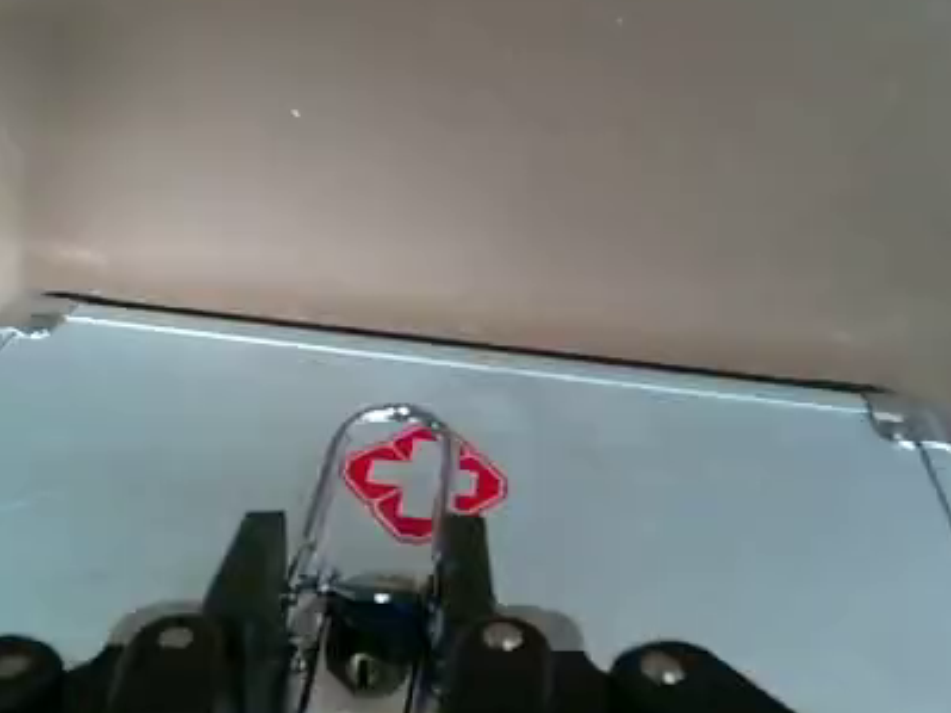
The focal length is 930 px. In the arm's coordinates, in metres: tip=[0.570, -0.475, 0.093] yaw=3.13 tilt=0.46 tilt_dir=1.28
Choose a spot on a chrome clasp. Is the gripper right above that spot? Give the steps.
Chrome clasp: pixel (363, 616)
Spot straight below the gripper: (367, 563)
Error right in the image ≈ 0.001 m
Error up in the image ≈ 0.002 m
Image right, in the arm's axes = (cos(yaw), sin(yaw)) = (cos(3.13), sin(3.13)) = (-1.000, 0.012)
Image up, in the arm's axes = (-sin(yaw), cos(yaw)) = (-0.012, -1.000)
Move = error right × image right + error up × image up = 0.001 × (-1.000, 0.012) + 0.002 × (-0.012, -1.000) = (-0.001, -0.002) m
Target = tip + move = (0.570, -0.475) + (-0.001, -0.002) = (0.569, -0.477) m
Distance to move = √((-0.001)² + (-0.002)²) = 0.002 m
Lined up (within 0.02 m)? 0.002 < 0.02, so yes
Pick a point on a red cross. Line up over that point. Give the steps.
Red cross: pixel (427, 487)
Spot straight below the gripper: (367, 563)
Error right in the image ≈ 0.005 m
Error up in the image ≈ -0.017 m, after correcting for the viewing angle (in raw pixels, the point is above the landing spot)
Image right, in the arm's axes = (cos(yaw), sin(yaw)) = (cos(3.13), sin(3.13)) = (-1.000, 0.012)
Image up, in the arm's axes = (-sin(yaw), cos(yaw)) = (-0.012, -1.000)
Move = error right × image right + error up × image up = 0.005 × (-1.000, 0.012) + (-0.017) × (-0.012, -1.000) = (-0.005, 0.017) m
Target = tip + move = (0.570, -0.475) + (-0.005, 0.017) = (0.565, -0.458) m
Distance to move = √((-0.005)² + 0.017²) = 0.018 m
Lined up already (within 0.02 m)? 0.018 < 0.02, so yes
